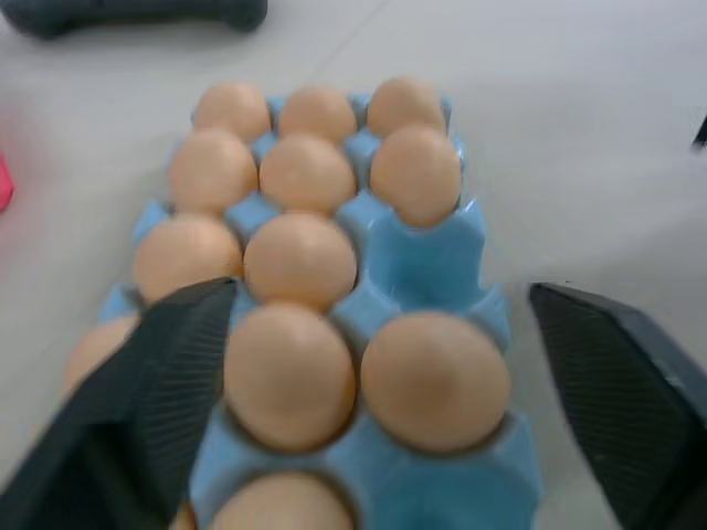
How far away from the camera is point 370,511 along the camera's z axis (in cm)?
10.8

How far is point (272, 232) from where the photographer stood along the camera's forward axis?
15.7 cm

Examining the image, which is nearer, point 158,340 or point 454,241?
point 158,340

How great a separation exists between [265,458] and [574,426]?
0.08 m

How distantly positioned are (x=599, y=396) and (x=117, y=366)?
7.8cm

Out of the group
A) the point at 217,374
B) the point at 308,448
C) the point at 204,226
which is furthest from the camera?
the point at 204,226

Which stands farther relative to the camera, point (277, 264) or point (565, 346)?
point (277, 264)

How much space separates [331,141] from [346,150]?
0.46 inches

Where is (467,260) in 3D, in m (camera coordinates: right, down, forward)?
(0.046, -0.002, 0.173)

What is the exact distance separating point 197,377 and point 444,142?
0.14 metres

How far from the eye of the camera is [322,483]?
0.360 ft

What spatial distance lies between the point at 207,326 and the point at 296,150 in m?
0.12

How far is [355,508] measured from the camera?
0.354 ft

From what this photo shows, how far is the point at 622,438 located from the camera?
0.07 metres

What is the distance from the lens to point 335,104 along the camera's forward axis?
221 mm

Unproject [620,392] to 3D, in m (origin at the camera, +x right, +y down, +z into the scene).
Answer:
(0.043, 0.020, 0.069)

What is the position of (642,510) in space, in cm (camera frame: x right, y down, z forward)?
(4.4, 3.7, 6.5)

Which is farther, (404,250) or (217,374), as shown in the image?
(404,250)

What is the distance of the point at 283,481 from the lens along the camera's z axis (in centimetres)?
10.7

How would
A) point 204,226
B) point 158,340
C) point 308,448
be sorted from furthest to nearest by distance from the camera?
point 204,226
point 308,448
point 158,340

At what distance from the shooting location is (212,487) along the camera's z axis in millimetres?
111

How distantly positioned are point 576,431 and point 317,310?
89mm

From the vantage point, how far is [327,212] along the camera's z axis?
18.5 centimetres
